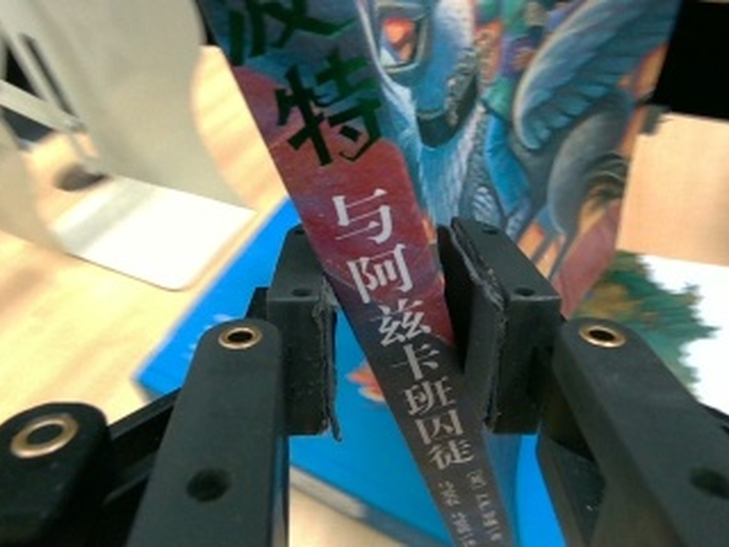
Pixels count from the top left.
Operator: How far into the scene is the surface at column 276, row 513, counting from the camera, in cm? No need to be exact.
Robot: ~5 centimetres
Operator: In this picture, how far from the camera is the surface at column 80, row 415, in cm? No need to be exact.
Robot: ~6 centimetres
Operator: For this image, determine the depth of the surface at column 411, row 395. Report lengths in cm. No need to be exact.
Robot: ~10 centimetres
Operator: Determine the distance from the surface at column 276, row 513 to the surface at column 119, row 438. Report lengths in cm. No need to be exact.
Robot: ~3 centimetres
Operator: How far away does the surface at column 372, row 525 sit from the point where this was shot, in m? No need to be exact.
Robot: ~0.20 metres
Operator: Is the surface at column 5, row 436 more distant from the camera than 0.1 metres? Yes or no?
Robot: no
